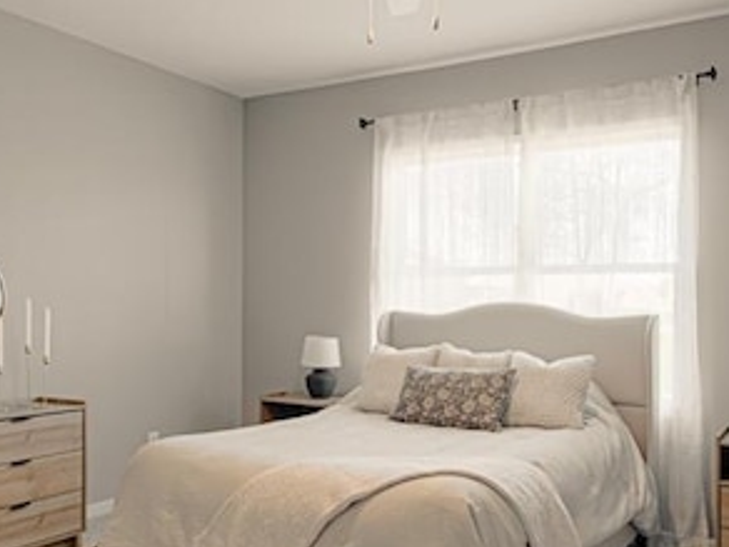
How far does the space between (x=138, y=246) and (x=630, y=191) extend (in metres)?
2.86

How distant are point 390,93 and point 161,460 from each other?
2990 mm

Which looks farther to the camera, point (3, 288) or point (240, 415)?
point (240, 415)

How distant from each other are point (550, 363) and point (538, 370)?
31 cm

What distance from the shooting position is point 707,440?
4.06 meters

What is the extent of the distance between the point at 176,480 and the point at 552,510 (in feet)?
4.27

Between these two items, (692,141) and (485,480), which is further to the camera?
(692,141)

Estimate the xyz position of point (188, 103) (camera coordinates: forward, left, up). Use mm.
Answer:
(5535, 1108, 1075)

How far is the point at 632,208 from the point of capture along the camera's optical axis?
4.34 meters

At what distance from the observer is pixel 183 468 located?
2973 mm

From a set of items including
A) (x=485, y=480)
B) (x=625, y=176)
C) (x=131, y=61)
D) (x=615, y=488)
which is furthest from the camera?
(x=131, y=61)

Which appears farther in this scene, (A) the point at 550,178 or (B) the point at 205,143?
(B) the point at 205,143

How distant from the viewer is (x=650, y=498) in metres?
3.86

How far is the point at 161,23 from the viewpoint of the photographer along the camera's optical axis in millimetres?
4576

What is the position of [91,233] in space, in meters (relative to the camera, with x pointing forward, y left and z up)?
(4.85, 1.51, 0.22)

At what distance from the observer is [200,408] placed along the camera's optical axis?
5544 millimetres

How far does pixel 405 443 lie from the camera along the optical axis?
11.3 ft

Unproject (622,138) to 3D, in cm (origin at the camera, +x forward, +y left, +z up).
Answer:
(438, -136, 70)

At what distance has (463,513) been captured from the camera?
7.79 feet

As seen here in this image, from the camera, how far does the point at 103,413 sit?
490cm

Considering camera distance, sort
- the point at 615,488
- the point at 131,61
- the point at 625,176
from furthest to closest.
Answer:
the point at 131,61 → the point at 625,176 → the point at 615,488

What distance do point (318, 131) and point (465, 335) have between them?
178 centimetres

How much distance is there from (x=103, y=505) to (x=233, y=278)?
67.4 inches
